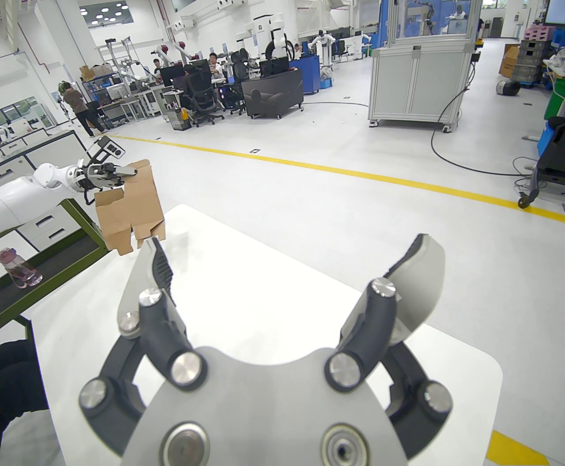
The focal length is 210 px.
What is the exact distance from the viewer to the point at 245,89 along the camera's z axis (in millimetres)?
3427

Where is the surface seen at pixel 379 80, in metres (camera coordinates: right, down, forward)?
(1.244, -1.707, 2.539)

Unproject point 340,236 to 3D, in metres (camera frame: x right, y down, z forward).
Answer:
(0.421, 0.123, 1.445)

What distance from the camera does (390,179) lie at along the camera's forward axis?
1.88 m

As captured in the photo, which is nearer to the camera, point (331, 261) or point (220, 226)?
point (220, 226)

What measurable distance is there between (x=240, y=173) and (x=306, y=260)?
138.3 cm

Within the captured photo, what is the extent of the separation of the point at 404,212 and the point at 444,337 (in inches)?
53.34

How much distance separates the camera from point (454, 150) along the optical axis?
2.14 m

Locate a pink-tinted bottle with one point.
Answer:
(19, 266)

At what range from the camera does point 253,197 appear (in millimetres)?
1921

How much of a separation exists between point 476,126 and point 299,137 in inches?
90.02

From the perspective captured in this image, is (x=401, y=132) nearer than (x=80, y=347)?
No

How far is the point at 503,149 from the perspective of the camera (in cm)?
201.1

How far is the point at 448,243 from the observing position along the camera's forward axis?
49.47 inches

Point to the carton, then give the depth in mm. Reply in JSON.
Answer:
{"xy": [131, 208], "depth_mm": 511}

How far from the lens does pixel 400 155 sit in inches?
86.53

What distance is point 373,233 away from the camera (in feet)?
4.65

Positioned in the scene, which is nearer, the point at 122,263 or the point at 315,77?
the point at 122,263

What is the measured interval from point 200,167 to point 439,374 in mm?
2669
